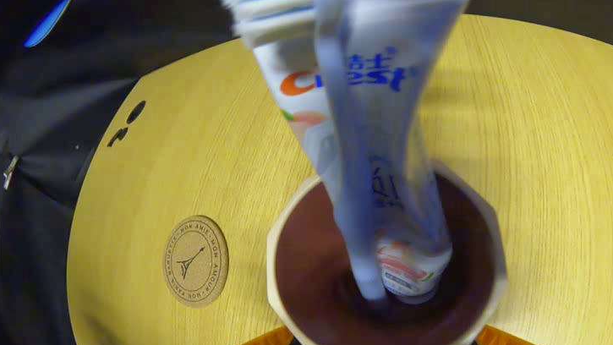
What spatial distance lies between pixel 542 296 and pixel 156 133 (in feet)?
1.555

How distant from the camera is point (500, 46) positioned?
203 mm

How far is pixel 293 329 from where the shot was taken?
3.00 inches

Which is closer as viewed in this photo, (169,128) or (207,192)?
(207,192)

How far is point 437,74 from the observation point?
0.213 metres

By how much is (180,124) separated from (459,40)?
1.151 feet

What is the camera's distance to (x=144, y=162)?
33.6cm

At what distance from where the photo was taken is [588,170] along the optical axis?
0.399ft

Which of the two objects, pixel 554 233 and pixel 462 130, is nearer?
pixel 554 233

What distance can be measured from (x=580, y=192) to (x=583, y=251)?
5.1cm

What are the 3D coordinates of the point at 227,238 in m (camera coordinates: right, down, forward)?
(-0.070, 0.061, 0.221)

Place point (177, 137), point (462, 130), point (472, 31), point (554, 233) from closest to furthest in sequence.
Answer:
point (554, 233) → point (462, 130) → point (472, 31) → point (177, 137)

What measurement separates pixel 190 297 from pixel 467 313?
0.769 ft

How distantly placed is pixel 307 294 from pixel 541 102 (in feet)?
0.797

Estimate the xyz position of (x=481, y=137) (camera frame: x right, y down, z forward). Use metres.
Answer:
(0.128, -0.034, 0.172)

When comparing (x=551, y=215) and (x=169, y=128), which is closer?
(x=551, y=215)

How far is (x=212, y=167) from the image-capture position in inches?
10.51

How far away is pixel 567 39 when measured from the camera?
0.566 feet

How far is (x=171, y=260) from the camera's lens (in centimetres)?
24.0

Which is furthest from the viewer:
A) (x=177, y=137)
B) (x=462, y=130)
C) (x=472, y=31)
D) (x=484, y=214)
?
(x=177, y=137)

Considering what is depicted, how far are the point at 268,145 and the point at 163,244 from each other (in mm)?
163

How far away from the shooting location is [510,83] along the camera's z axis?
0.593 feet

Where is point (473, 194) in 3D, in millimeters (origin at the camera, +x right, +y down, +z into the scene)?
(52, 7, 74)
